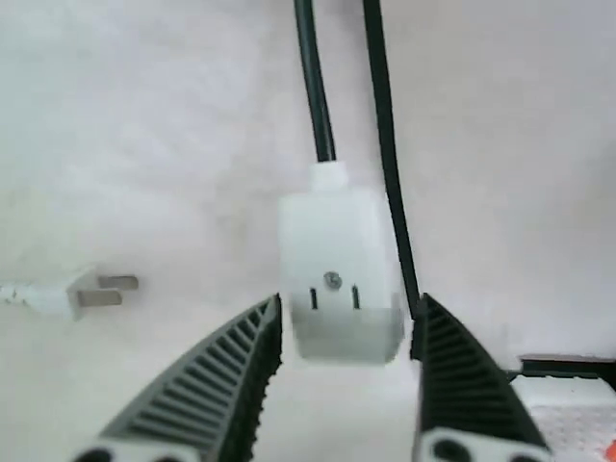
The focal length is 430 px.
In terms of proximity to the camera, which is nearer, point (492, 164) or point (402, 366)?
point (492, 164)

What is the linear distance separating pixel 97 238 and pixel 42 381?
0.279 ft

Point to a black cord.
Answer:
[389,173]

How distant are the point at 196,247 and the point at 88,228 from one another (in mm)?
39

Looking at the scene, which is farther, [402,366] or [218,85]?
[402,366]

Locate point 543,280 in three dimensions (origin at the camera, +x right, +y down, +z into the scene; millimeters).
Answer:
(104, 21, 193)

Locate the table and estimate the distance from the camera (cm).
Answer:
(144, 115), 14.2 cm

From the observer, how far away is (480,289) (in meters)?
0.19

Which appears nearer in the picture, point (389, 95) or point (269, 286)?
point (389, 95)

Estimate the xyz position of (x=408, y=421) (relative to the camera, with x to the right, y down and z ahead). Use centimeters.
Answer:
(5.3, 10.1, 23.4)

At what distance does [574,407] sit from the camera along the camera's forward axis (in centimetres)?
20.4

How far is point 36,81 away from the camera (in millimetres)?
134

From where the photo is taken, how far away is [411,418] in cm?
23.3

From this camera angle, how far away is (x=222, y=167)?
0.503 ft

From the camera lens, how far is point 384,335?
0.12m

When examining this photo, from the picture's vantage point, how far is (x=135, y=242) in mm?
166

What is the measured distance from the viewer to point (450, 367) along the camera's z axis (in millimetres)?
96

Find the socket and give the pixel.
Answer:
[339,261]

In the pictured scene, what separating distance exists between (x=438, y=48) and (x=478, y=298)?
0.361 feet

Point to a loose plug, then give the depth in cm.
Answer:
[82, 292], 15.5 cm

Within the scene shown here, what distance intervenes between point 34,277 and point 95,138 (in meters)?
0.07
